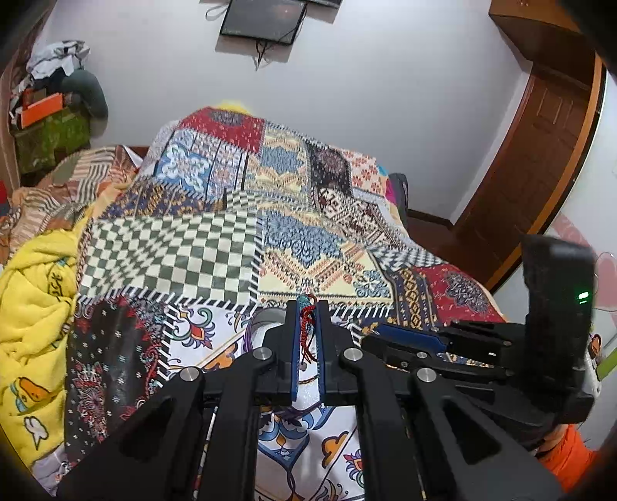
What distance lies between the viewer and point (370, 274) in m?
0.307

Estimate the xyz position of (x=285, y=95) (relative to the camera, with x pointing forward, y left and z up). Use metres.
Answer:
(1.126, 0.137, 0.858)

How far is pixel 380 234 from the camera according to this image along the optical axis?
567 mm

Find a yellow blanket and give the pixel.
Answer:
(31, 315)

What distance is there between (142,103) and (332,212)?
4.351 feet

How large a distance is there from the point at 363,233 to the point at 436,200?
1686mm

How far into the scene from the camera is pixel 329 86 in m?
1.122

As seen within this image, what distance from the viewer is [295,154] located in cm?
63.7

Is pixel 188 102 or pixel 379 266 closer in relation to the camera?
pixel 379 266

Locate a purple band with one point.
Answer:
[249, 338]

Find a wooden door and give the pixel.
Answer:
(540, 147)

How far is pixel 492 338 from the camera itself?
127 mm

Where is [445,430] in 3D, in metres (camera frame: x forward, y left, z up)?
(0.040, -0.036, -0.048)

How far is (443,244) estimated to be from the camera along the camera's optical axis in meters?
1.781

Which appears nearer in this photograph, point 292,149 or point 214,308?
point 214,308

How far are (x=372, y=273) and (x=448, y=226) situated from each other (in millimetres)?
2160

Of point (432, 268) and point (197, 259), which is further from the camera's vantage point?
point (432, 268)

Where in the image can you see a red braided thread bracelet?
(305, 321)

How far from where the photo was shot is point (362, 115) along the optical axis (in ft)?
4.184

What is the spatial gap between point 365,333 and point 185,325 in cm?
19.3

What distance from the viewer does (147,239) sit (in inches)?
9.69
